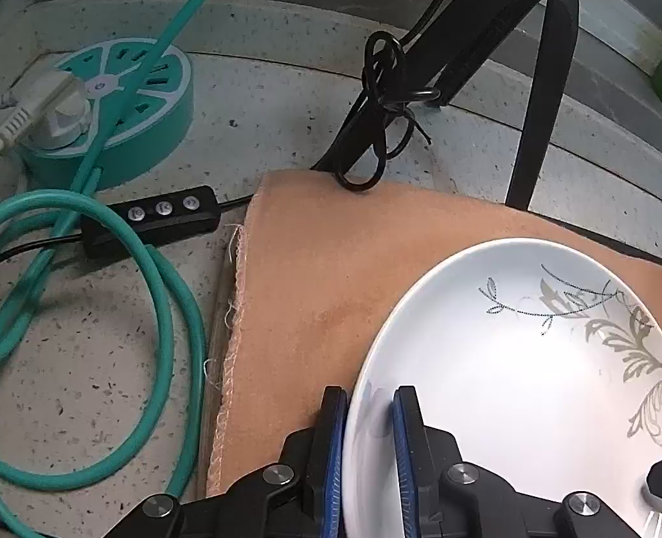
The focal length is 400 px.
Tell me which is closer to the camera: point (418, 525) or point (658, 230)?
point (418, 525)

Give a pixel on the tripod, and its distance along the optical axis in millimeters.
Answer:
[545,62], 136 millimeters

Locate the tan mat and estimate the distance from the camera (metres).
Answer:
(308, 287), 0.144 metres

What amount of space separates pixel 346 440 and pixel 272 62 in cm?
26.9

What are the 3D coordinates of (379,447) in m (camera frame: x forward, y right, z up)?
(0.114, 0.014, -0.055)

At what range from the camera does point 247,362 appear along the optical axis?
122mm

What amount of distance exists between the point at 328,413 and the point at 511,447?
85 millimetres

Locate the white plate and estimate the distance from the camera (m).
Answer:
[520, 358], 0.151 m

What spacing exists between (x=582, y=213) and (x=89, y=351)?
1.123 feet

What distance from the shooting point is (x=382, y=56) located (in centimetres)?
14.4

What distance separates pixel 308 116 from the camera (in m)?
0.24

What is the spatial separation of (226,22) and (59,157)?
6.14 inches

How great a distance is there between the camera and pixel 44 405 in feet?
0.44

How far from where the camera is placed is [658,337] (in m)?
0.14

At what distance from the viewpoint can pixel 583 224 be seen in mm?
264

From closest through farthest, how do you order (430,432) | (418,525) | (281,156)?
(418,525) < (430,432) < (281,156)

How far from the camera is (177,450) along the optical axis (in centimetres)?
14.0

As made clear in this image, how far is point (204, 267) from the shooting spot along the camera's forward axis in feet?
0.59

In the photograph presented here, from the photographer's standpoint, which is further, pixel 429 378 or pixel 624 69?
pixel 624 69

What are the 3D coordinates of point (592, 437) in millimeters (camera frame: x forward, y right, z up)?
(140, 119, -76)
